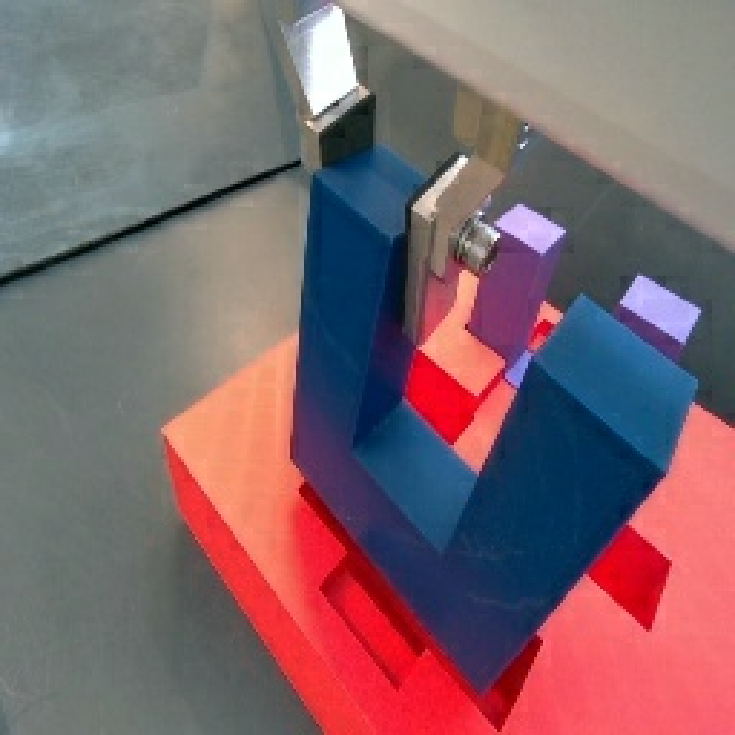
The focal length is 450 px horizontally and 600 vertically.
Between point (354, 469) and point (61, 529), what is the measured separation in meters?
0.176

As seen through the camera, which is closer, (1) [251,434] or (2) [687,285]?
(1) [251,434]

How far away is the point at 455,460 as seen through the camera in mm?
165

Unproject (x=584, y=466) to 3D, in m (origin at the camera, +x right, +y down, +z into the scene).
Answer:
(0.049, 0.016, 0.097)

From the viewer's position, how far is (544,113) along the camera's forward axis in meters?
0.071

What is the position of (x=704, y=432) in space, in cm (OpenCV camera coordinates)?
(19.2, 2.7, 24.7)

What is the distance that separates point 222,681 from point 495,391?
182 millimetres

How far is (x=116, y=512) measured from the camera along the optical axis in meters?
0.244

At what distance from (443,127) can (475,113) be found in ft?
1.087

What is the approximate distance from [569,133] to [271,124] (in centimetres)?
47.3

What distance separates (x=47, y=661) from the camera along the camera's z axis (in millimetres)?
199

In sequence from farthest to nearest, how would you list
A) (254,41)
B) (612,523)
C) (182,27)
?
(254,41)
(182,27)
(612,523)

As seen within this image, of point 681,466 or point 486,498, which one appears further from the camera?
point 681,466

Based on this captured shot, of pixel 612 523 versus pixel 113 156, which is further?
pixel 113 156

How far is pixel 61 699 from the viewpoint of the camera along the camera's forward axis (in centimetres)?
19.1

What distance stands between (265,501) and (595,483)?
137mm

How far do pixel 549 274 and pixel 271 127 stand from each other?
1.152 feet

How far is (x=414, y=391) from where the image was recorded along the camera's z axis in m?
0.280

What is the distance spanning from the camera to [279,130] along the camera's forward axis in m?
0.495

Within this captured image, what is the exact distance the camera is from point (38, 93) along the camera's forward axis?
36.6 cm

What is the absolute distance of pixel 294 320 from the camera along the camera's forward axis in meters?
0.354

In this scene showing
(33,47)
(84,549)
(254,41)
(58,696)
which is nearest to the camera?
(58,696)

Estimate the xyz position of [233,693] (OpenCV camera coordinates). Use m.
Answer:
(-0.056, 0.110, 0.199)
